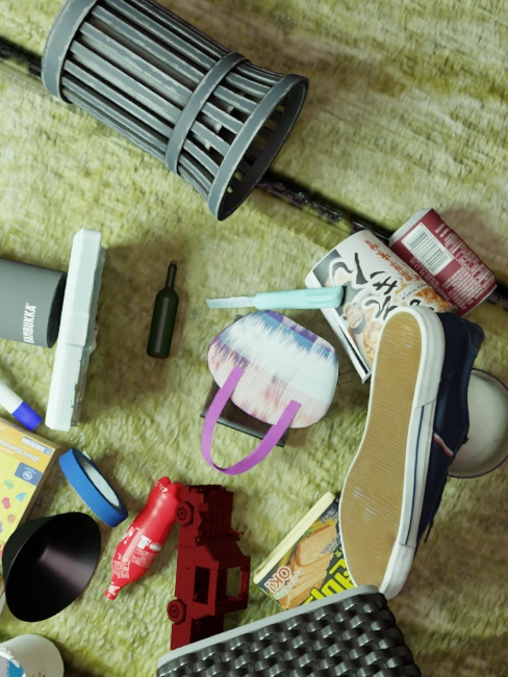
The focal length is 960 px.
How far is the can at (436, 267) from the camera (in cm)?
101.3
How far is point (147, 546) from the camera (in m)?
0.992
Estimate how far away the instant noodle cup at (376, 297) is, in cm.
99.1
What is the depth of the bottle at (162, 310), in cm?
102.5
